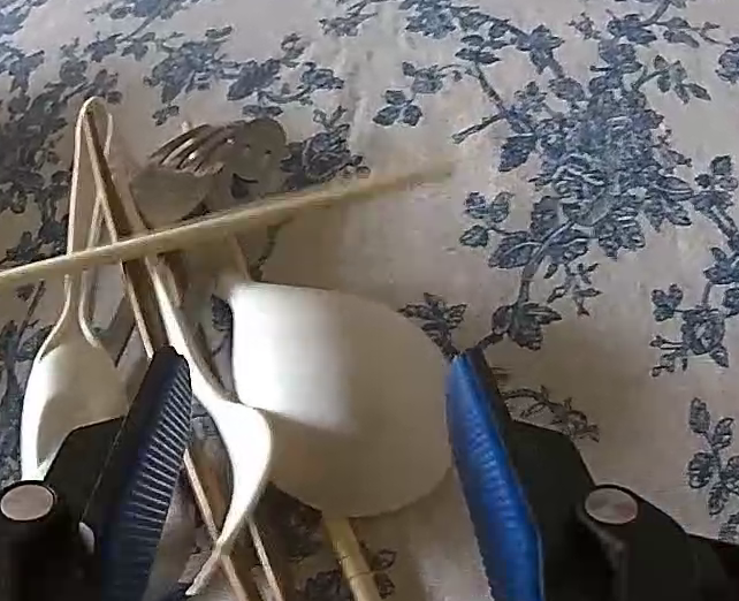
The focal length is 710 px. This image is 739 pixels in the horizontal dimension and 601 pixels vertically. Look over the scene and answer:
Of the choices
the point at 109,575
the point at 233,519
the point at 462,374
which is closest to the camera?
the point at 109,575

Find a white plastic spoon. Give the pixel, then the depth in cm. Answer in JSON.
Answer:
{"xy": [69, 385], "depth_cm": 17.0}

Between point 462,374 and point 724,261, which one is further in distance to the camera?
point 724,261

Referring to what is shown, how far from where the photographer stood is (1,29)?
1.042 ft

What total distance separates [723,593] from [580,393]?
10.9 cm

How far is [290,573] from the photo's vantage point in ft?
0.53

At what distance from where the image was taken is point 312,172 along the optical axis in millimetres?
231

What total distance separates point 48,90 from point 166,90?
2.39 inches

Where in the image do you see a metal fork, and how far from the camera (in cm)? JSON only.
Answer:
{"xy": [207, 154], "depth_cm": 23.2}

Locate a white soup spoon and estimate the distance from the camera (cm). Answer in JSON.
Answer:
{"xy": [333, 395], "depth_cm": 16.0}

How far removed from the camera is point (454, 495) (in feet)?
0.55

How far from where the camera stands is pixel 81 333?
0.18 meters

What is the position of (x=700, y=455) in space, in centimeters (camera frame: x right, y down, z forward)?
(8.3, 4.1, 16.3)

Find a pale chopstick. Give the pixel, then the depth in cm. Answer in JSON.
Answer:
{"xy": [184, 236], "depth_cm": 20.0}

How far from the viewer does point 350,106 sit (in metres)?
0.25

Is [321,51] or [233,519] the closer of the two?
[233,519]

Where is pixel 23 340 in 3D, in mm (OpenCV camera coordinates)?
(-109, 15, 206)

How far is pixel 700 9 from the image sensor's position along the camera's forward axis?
25.8 centimetres

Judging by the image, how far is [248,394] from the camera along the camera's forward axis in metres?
0.17

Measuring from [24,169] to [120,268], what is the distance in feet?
0.28

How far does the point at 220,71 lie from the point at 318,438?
171 mm
